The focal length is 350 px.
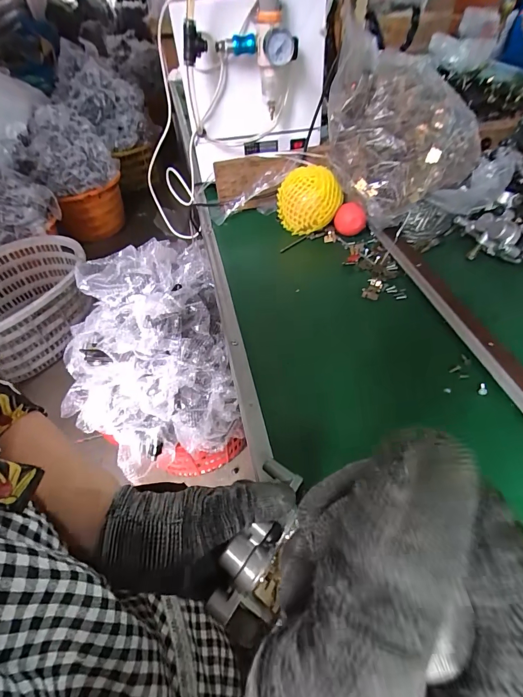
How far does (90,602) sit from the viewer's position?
6.99 inches

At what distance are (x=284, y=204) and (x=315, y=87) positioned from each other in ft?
0.629

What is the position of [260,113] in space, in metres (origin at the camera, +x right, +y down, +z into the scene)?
(-0.001, -0.398, 0.600)

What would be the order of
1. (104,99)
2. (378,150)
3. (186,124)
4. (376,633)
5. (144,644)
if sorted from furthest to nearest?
1. (104,99)
2. (186,124)
3. (378,150)
4. (144,644)
5. (376,633)

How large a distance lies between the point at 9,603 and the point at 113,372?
0.643 meters

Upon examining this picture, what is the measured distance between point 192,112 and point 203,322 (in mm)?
383

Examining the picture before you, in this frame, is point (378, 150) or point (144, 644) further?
point (378, 150)

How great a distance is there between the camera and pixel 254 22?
1.721 feet

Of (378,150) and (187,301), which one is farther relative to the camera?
(187,301)

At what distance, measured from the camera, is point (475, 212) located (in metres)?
0.572

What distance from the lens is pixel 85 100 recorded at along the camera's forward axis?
206.5 centimetres

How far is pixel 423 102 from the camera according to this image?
531 mm

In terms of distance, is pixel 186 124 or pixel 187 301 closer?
pixel 187 301

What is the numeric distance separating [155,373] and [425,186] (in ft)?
1.923

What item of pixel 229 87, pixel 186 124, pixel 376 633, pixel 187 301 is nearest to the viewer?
pixel 376 633

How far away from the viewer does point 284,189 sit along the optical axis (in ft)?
1.825

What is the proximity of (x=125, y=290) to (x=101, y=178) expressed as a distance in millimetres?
1342

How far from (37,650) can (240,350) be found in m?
0.309

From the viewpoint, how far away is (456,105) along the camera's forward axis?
1.773ft

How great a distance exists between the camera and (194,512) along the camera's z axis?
8.57 inches

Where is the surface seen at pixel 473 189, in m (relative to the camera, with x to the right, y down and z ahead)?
(0.312, -0.234, 0.522)

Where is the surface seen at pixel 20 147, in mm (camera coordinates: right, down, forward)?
(-1193, -994, 1753)

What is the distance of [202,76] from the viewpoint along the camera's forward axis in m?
0.580
